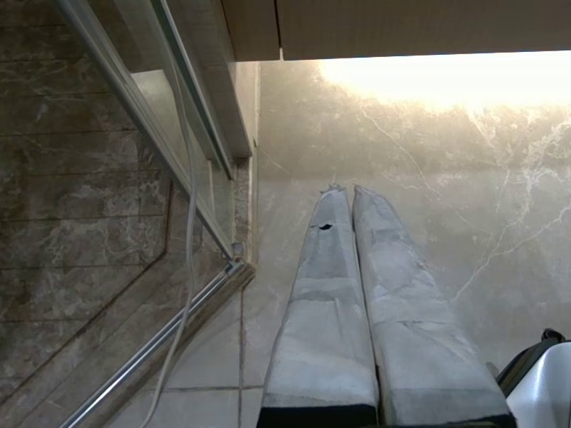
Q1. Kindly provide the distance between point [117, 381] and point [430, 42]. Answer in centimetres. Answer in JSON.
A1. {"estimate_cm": 59}

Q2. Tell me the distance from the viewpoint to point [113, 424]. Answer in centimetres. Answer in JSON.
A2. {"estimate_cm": 63}

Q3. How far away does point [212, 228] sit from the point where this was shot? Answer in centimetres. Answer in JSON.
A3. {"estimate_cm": 53}

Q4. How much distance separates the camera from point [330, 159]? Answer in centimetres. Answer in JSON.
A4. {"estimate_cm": 78}

